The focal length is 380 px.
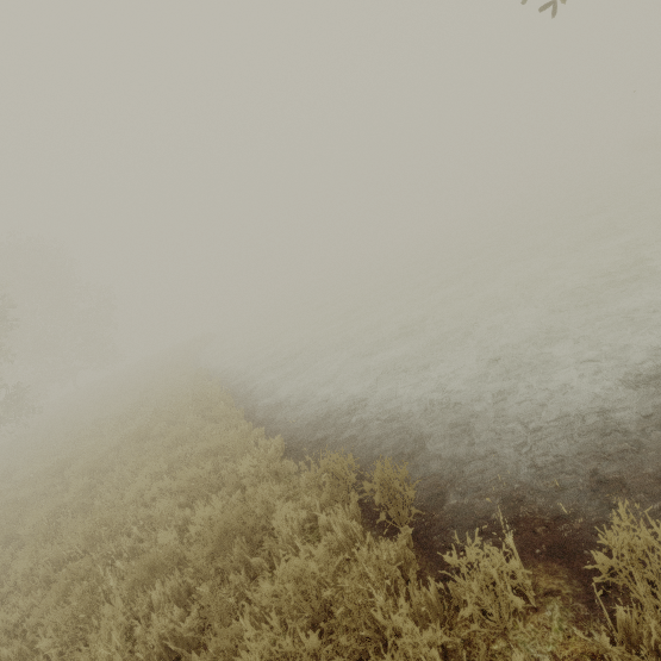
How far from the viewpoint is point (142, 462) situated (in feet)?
25.9

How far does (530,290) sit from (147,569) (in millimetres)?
10832

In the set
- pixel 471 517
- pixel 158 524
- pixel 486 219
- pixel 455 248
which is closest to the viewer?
pixel 471 517

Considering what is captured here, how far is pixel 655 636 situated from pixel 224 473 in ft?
18.4

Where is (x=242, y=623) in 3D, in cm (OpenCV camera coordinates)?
(-74, 243, 325)

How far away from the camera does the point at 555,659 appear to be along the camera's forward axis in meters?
2.53

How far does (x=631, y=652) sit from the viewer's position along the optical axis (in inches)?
93.6

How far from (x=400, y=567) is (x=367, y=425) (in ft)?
10.7

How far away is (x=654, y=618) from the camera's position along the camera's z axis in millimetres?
2225

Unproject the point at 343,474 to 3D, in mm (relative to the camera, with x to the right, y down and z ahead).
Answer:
(141, 1649, 4449)

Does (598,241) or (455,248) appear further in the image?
(455,248)

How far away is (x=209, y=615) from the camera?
3.74 meters

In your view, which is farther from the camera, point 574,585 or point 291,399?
point 291,399

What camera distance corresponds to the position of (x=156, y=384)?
1807 cm

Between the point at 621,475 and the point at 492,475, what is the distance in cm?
116

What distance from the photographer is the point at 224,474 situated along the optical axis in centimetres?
645

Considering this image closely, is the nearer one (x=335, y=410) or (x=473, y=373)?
(x=473, y=373)

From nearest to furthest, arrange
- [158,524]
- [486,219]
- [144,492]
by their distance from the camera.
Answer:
[158,524]
[144,492]
[486,219]

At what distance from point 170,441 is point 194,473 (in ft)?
9.84

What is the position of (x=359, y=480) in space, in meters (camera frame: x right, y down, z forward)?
(0.37, 2.01, 5.21)

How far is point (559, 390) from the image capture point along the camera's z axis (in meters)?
5.45
